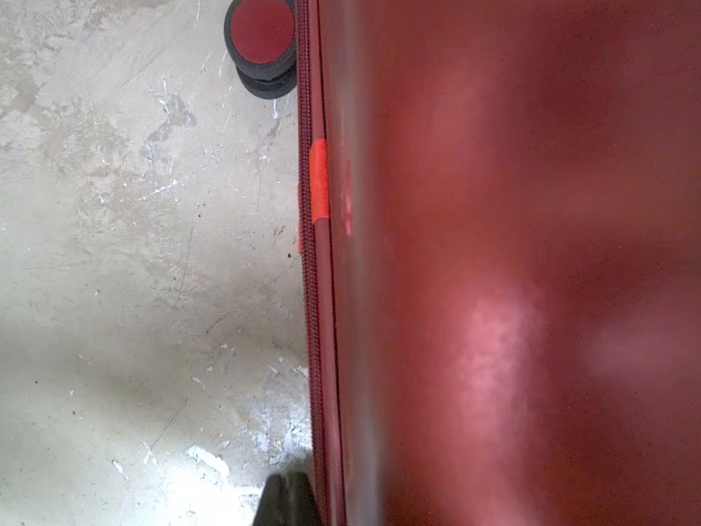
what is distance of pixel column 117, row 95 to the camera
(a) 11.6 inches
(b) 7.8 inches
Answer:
a
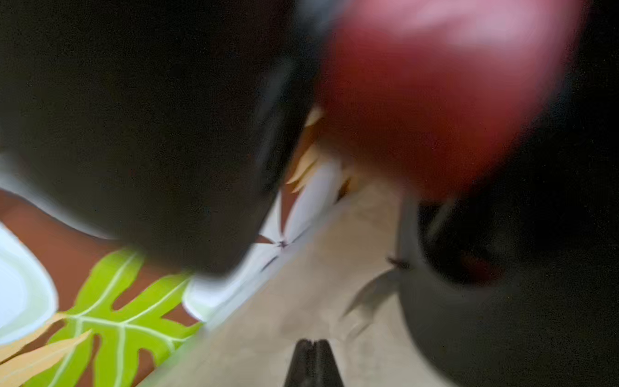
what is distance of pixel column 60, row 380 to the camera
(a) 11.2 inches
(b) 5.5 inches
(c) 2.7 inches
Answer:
a
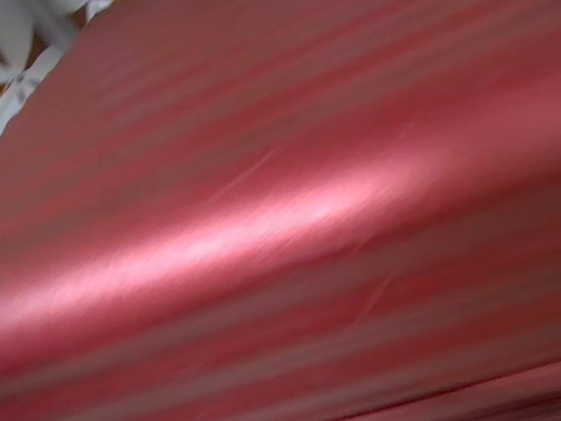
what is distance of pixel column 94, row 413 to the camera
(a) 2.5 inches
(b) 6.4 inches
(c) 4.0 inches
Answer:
b
